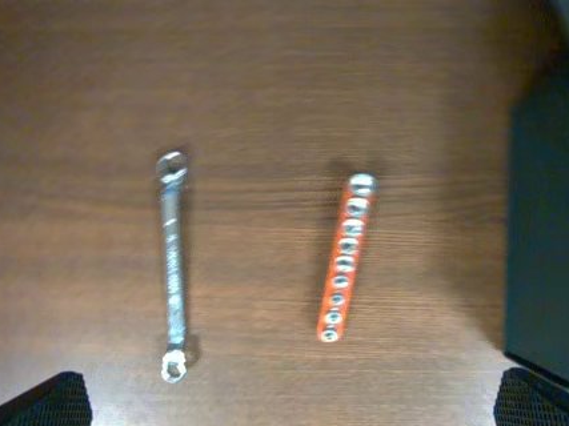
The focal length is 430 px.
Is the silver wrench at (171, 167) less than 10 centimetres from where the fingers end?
No.

